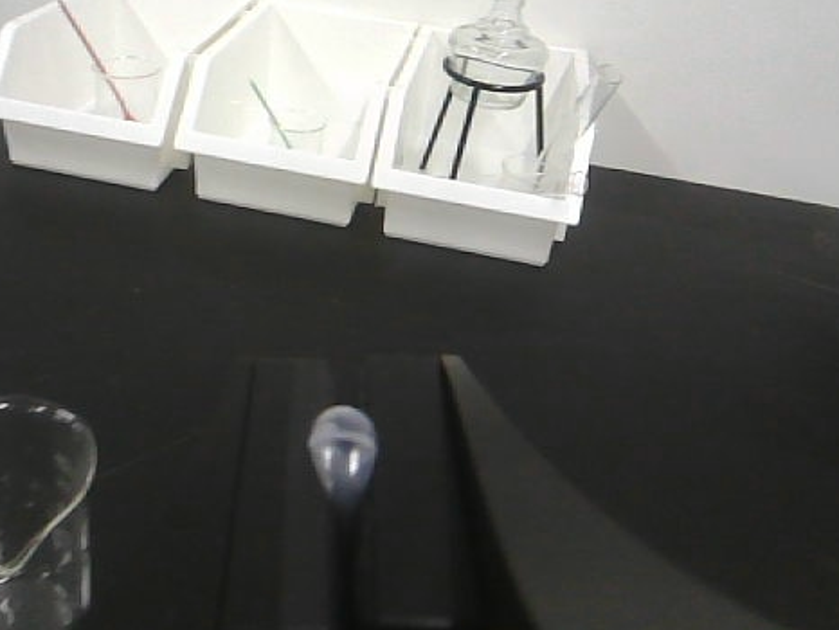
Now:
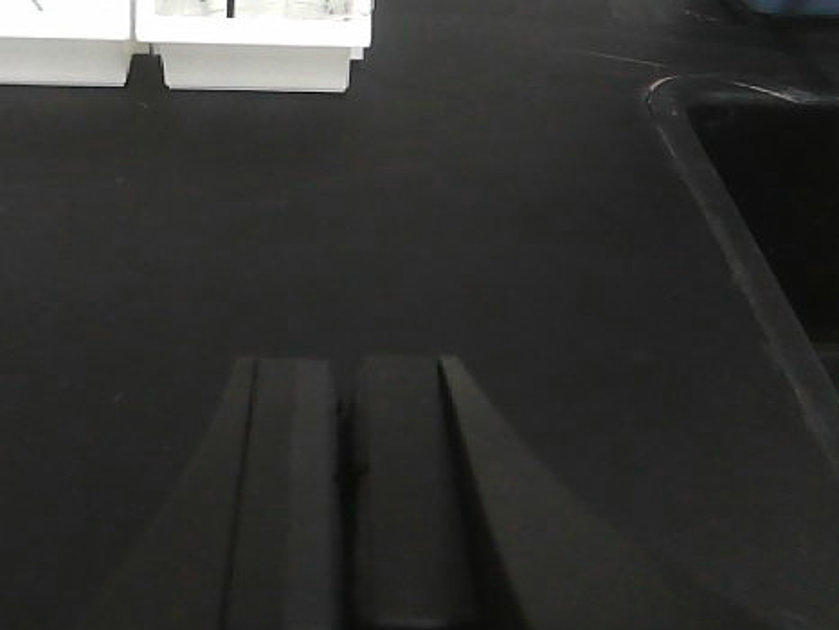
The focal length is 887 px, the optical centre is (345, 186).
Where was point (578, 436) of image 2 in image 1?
[754, 622]
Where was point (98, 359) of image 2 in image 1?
hidden
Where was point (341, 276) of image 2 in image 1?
[526, 422]
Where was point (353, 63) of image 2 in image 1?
[555, 244]
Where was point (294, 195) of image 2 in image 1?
[488, 344]
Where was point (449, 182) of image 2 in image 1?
[638, 363]
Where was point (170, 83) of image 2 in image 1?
[386, 231]
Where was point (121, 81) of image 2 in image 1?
[345, 223]
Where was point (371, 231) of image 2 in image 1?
[558, 390]
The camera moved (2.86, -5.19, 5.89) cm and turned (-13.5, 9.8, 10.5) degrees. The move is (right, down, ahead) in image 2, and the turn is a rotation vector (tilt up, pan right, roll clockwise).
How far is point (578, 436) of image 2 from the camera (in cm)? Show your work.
Match in image 1: (754, 622)
Lens distortion: small
With the camera's turn undone = (754, 622) rotated by (13.5, -9.8, -10.5) degrees = (605, 312)
Disparity in y = 312 - 436 = -124 px
Pixels from centre = 312 - 186 = 126 px
Depth = (focal length * move down - pixels from centre * move ahead) / disparity = (887 * (-5.19) - 126 * 5.89) / (-124) = (-4603.53 - 742.14) / (-124) = -5345.67 / (-124) = 43.1 cm
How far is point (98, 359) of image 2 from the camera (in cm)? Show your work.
Match in image 1: hidden, so can't triangulate
Estimated depth ~ 44.5 cm
